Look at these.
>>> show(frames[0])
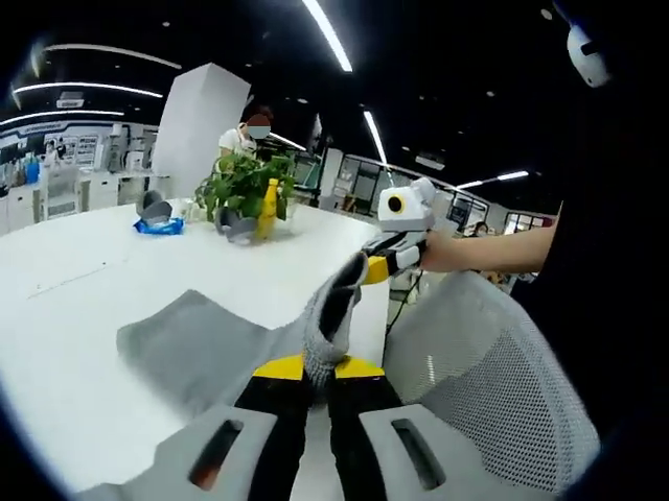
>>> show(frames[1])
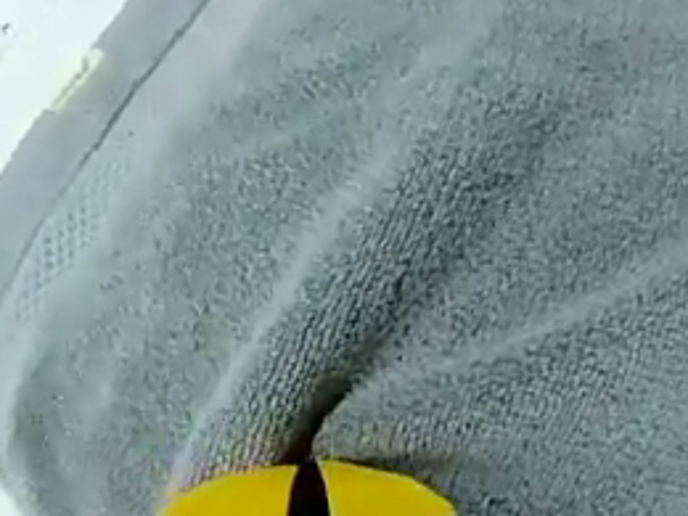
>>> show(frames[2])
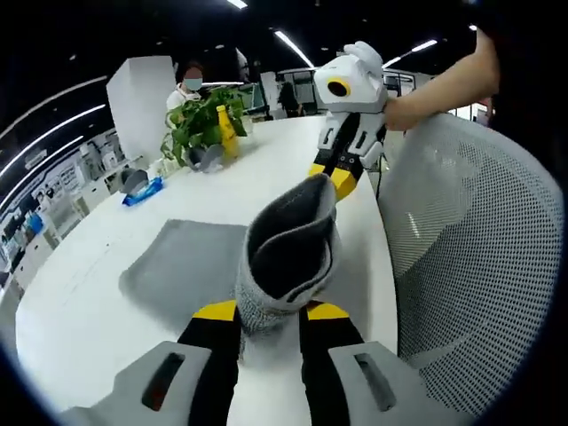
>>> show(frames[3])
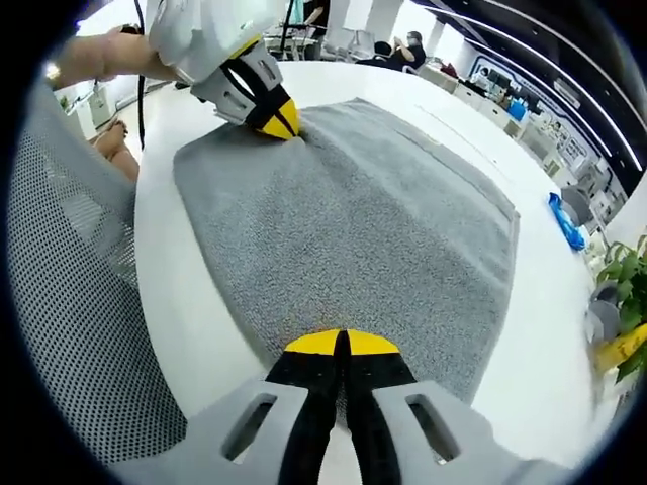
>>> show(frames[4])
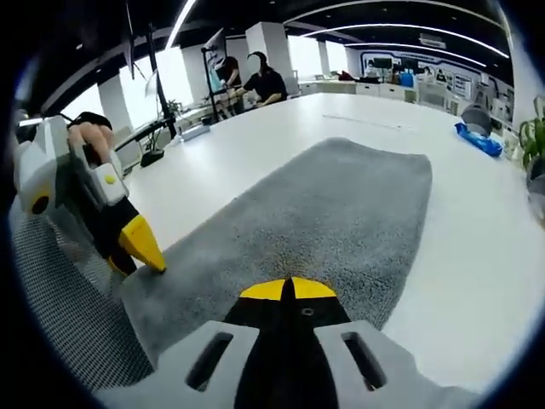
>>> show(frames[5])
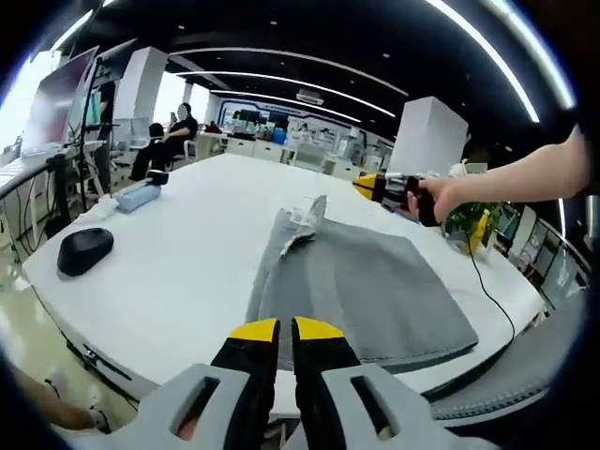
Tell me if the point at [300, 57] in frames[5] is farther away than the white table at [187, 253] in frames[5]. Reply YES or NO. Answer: YES
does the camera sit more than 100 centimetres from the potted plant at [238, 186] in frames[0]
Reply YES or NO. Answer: NO
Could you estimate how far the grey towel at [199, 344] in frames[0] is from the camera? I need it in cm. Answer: 24.8
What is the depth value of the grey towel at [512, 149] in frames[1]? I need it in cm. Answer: 14.5
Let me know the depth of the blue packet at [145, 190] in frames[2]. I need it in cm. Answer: 53.4
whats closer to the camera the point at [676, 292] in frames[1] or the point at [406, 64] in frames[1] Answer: point at [676, 292] in frames[1]
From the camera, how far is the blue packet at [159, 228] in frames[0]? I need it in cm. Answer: 53.5
